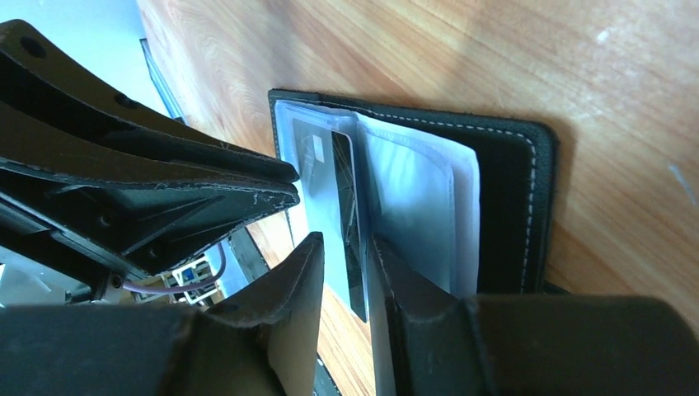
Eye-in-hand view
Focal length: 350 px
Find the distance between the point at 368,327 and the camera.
200 millimeters
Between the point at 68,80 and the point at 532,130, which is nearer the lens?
the point at 532,130
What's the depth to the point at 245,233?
398 millimeters
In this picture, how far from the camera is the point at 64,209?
128 millimeters
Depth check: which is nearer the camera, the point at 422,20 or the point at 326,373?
the point at 422,20
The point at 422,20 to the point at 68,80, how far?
129 millimeters
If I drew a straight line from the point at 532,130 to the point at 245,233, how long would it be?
361 millimeters
